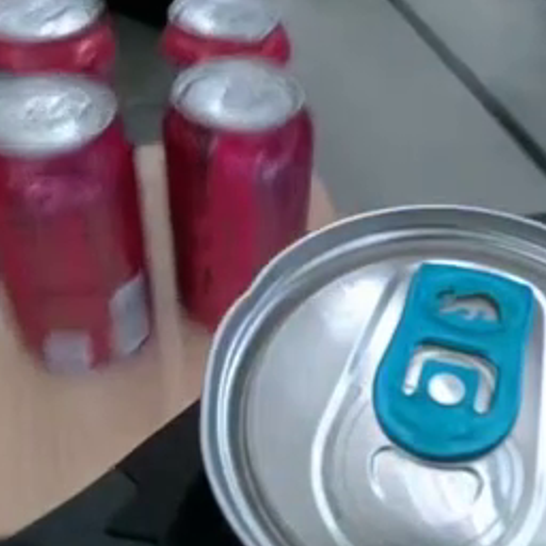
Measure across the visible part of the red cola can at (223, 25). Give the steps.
Actual size ≈ 5.5 cm
Endpoints: (166, 27), (279, 24)
Size in the image = √((279 − 166)² + (27 − 24)²) = 113 px
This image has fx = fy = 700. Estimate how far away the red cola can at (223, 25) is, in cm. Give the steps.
Depth = focal length × actual size / size in the image = 700 × 5.5 / 113 = 34.1 cm
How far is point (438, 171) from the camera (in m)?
2.210
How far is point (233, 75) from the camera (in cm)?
29.7
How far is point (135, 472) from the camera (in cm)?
7.4
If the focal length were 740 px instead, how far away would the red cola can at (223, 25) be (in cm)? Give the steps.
Depth = focal length × actual size / size in the image = 740 × 5.5 / 113 = 36.0 cm
